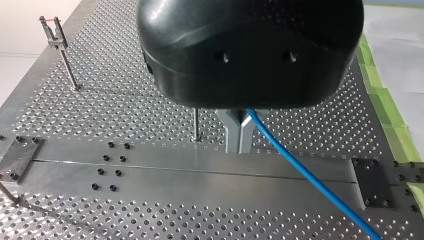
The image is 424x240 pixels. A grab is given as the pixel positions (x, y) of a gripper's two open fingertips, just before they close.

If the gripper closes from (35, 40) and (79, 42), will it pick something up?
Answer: No

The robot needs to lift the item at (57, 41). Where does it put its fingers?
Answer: [[38, 33], [67, 33]]

